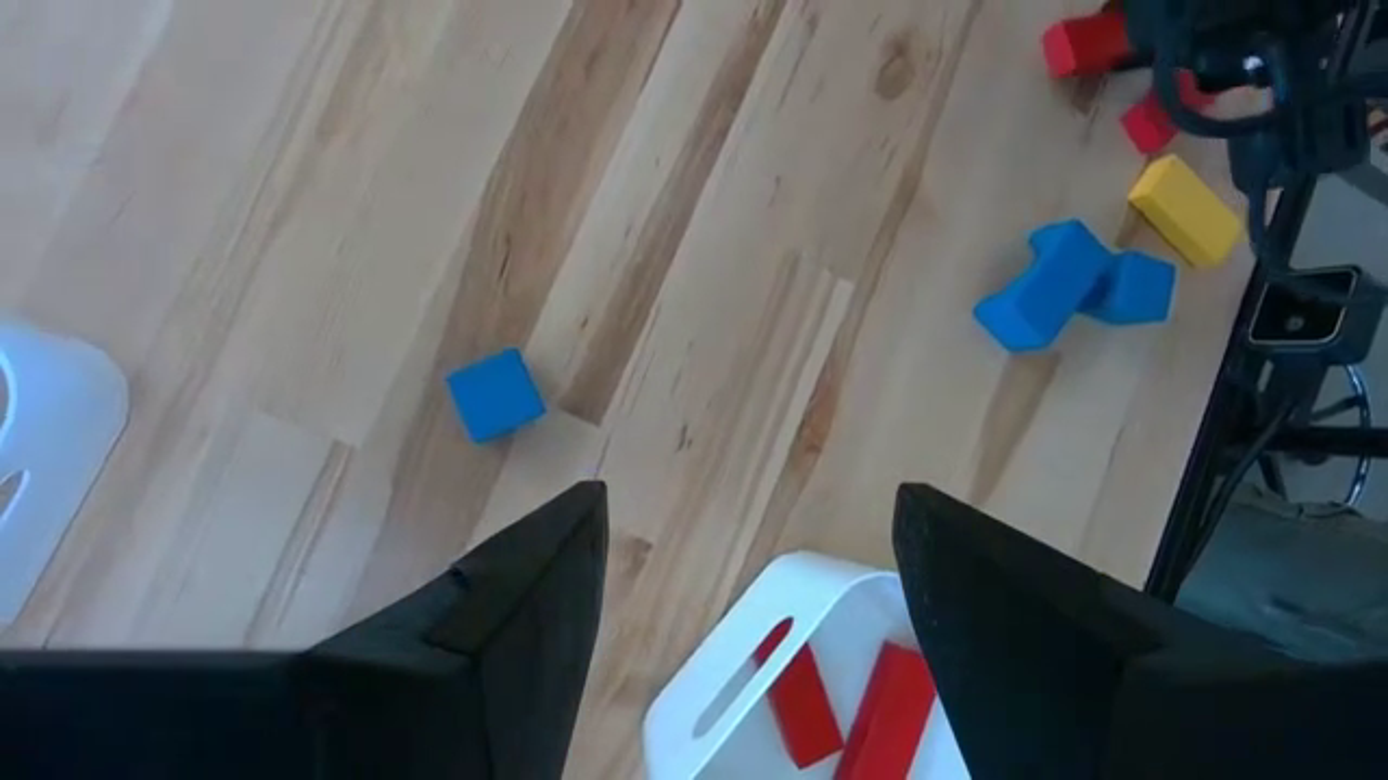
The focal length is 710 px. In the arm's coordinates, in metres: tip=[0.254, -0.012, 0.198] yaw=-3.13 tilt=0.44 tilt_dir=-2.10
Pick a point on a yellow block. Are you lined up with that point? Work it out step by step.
Yellow block: at (1198, 224)
Spot straight below the gripper: (608, 452)
Offset right in the picture ≈ 0.326 m
Offset up in the picture ≈ 0.122 m
Picture right, in the arm's axes = (cos(yaw), sin(yaw)) = (cos(-3.13), sin(-3.13)) = (-1.000, -0.012)
Picture up, in the arm's axes = (-sin(yaw), cos(yaw)) = (0.012, -1.000)
Move = offset right × picture right + offset up × picture up = 0.326 × (-1.000, -0.012) + 0.122 × (0.012, -1.000) = (-0.325, -0.126) m
New position = tip + move = (0.254, -0.012) + (-0.325, -0.126) = (-0.071, -0.138) m
Distance to move = √((-0.325)² + (-0.126)²) = 0.349 m
Lined up (within 0.02 m)? 0.349 ≥ 0.02, so no
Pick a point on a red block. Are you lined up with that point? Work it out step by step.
Red block: at (898, 700)
Spot straight below the gripper: (608, 452)
Offset right in the picture ≈ 0.141 m
Offset up in the picture ≈ -0.123 m
Picture right, in the arm's axes = (cos(yaw), sin(yaw)) = (cos(-3.13), sin(-3.13)) = (-1.000, -0.012)
Picture up, in the arm's axes = (-sin(yaw), cos(yaw)) = (0.012, -1.000)
Move = offset right × picture right + offset up × picture up = 0.141 × (-1.000, -0.012) + (-0.123) × (0.012, -1.000) = (-0.142, 0.121) m
New position = tip + move = (0.254, -0.012) + (-0.142, 0.121) = (0.112, 0.109) m
Distance to move = √((-0.142)² + 0.121²) = 0.187 m
Lined up (within 0.02 m)? 0.187 ≥ 0.02, so no
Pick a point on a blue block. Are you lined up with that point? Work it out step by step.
Blue block: at (493, 391)
Spot straight below the gripper: (608, 452)
Offset right in the picture ≈ -0.050 m
Offset up in the picture ≈ 0.028 m
Picture right, in the arm's axes = (cos(yaw), sin(yaw)) = (cos(-3.13), sin(-3.13)) = (-1.000, -0.012)
Picture up, in the arm's axes = (-sin(yaw), cos(yaw)) = (0.012, -1.000)
Move = offset right × picture right + offset up × picture up = -0.050 × (-1.000, -0.012) + 0.028 × (0.012, -1.000) = (0.050, -0.027) m
New position = tip + move = (0.254, -0.012) + (0.050, -0.027) = (0.304, -0.039) m
Distance to move = √(0.050² + (-0.027)²) = 0.057 m
Lined up (within 0.02 m)? 0.057 ≥ 0.02, so no
